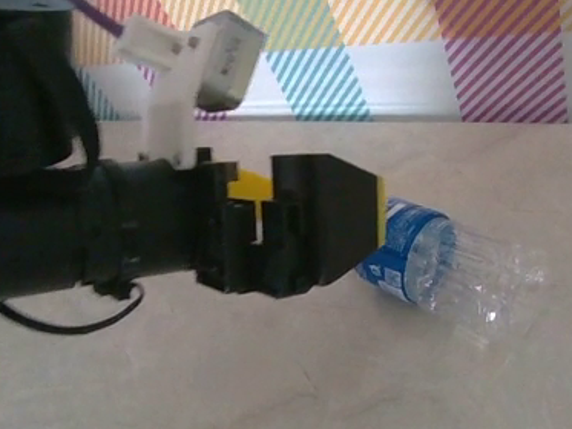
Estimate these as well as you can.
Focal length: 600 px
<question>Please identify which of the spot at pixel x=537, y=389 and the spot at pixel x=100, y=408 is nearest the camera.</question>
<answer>spot at pixel x=537, y=389</answer>
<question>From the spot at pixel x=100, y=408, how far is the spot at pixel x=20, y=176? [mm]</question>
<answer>299</answer>
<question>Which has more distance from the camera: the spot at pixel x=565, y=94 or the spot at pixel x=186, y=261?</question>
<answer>spot at pixel x=565, y=94</answer>
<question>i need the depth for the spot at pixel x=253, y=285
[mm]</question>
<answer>270</answer>
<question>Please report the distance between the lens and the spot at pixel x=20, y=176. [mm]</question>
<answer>236</answer>
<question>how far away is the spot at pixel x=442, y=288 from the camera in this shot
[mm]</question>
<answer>420</answer>
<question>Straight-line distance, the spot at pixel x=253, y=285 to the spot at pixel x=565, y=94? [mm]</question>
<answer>326</answer>
